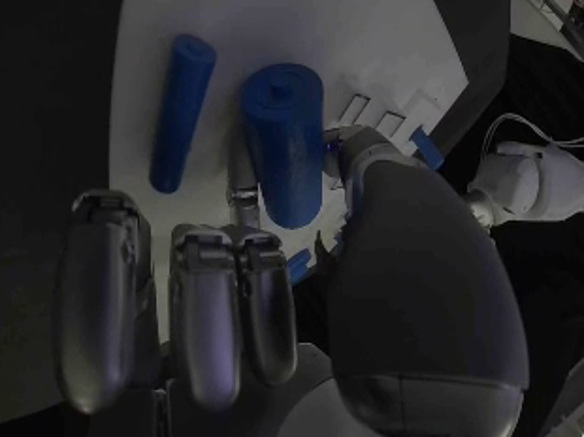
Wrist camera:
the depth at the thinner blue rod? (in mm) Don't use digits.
seventy-nine millimetres
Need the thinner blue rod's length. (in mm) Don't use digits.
fifty-one millimetres
